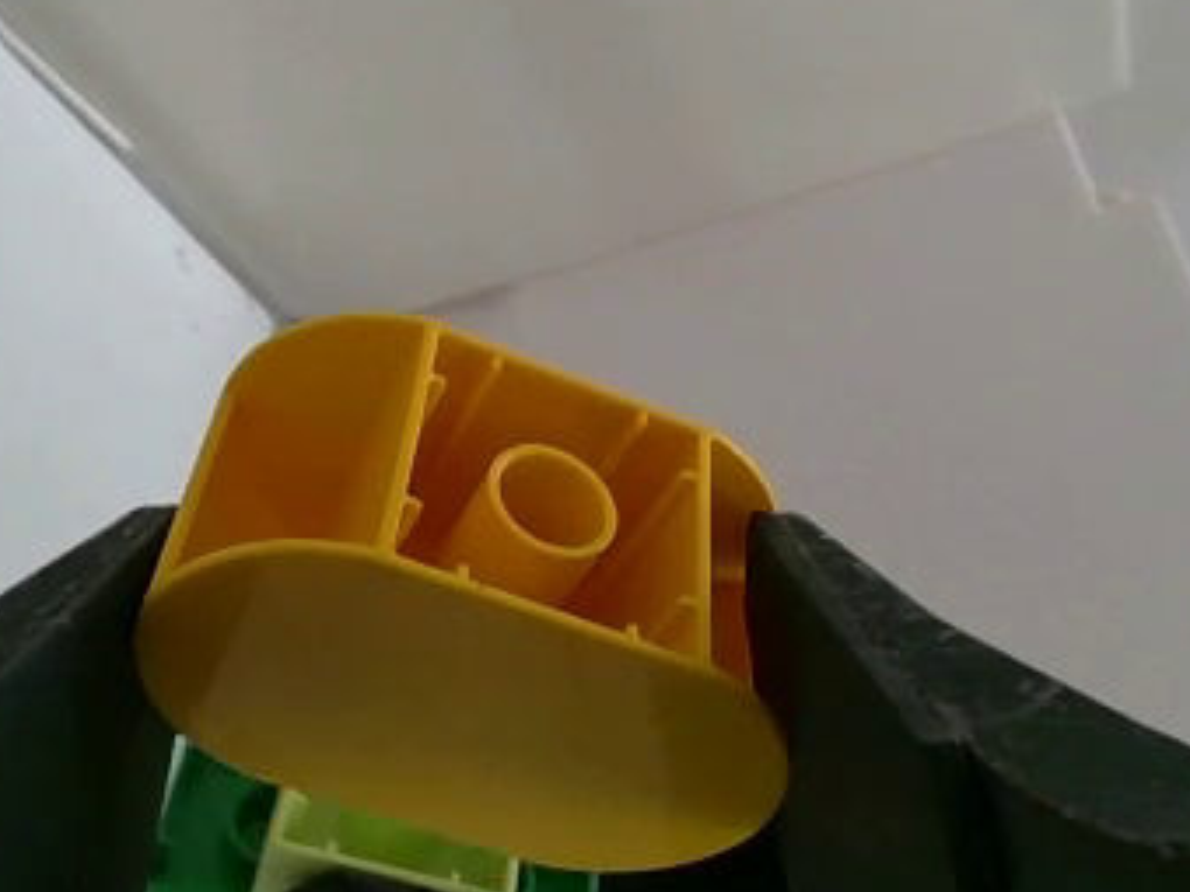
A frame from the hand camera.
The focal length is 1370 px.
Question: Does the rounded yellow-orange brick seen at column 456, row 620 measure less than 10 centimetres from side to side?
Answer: Yes

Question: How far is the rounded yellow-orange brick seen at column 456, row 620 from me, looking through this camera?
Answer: 11.4 centimetres

